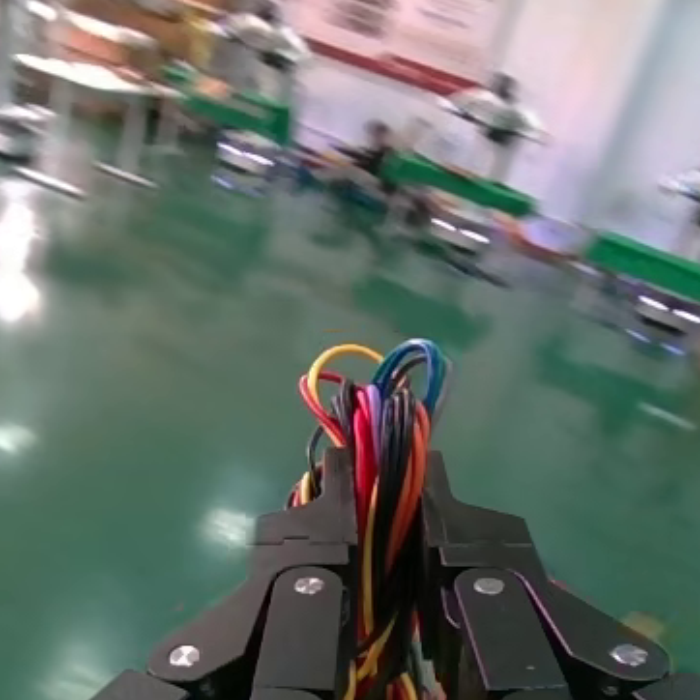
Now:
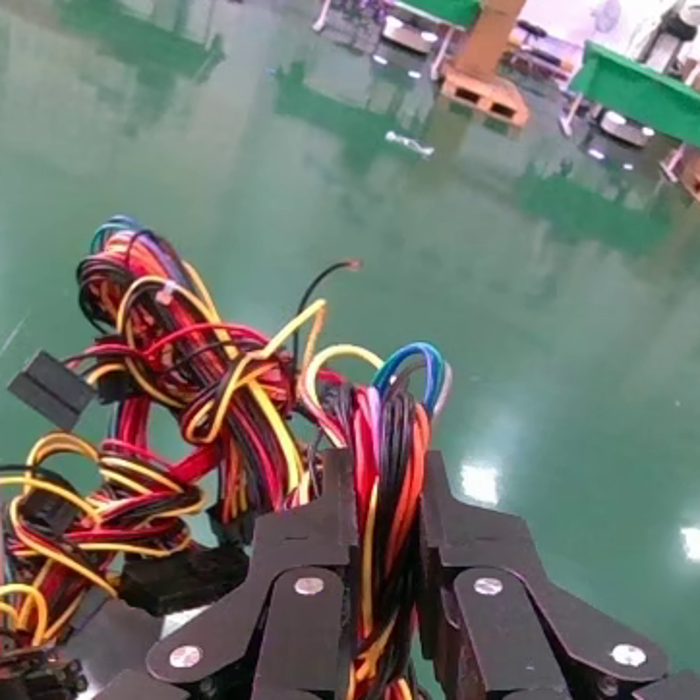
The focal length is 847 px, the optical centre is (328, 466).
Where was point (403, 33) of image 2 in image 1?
[658, 312]
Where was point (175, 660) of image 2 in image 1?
on the gripper
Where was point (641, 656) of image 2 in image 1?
on the gripper
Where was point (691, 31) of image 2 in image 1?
out of view
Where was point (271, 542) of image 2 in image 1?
on the gripper
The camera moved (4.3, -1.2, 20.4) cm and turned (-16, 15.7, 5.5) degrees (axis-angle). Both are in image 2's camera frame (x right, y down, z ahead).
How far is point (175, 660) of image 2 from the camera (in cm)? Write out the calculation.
In image 1: it moves with the camera, so can't triangulate
Estimated depth ≈ 10.0 cm
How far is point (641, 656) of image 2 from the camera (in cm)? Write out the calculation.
In image 1: it moves with the camera, so can't triangulate
Estimated depth ≈ 10.0 cm
